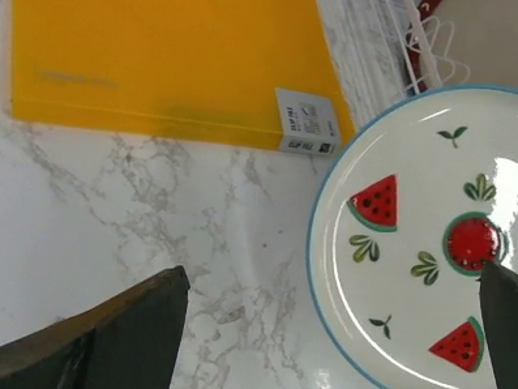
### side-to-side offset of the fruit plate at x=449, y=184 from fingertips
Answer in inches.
right by 3 in

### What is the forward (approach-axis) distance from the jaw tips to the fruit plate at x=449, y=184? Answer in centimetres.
14 cm

